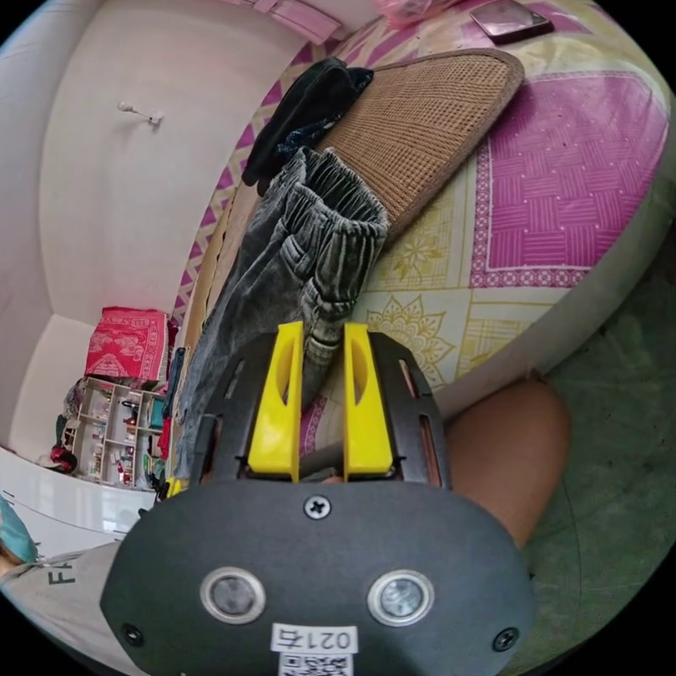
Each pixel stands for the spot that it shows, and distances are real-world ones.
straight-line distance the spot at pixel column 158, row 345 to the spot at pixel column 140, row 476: 1.97m
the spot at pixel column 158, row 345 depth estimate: 2.93m
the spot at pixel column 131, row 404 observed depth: 2.67m
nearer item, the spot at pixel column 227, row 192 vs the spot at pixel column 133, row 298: the spot at pixel column 227, row 192
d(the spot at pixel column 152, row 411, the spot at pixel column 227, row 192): 3.18m
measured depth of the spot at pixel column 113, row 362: 2.48m
